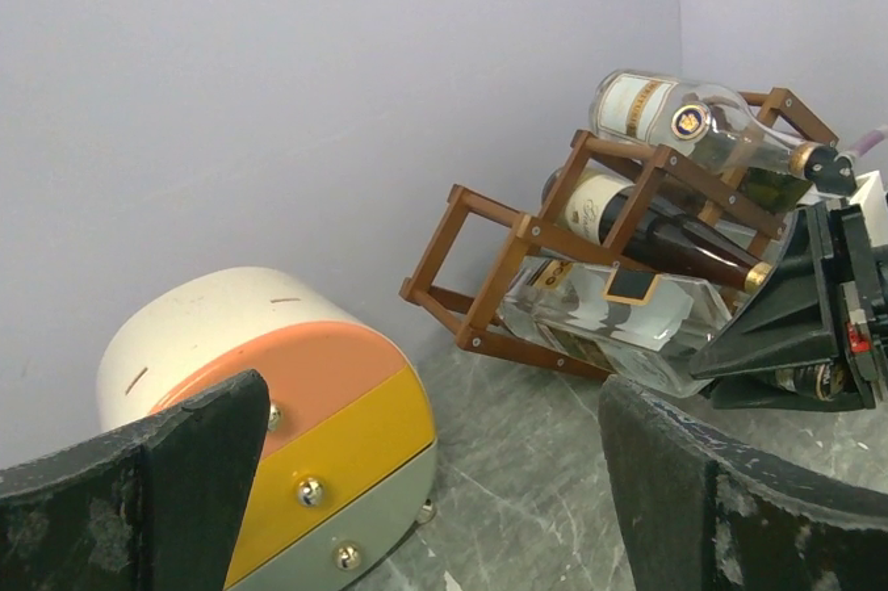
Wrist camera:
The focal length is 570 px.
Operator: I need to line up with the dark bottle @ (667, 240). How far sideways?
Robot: About 0.204 metres right.
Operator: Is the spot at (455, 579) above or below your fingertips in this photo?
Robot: In the photo, the spot at (455, 579) is below the fingertips.
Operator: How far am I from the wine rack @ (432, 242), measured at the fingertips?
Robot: I'd put it at 0.412 metres.
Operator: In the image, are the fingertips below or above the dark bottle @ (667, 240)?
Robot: The fingertips appear below the dark bottle @ (667, 240) in the image.
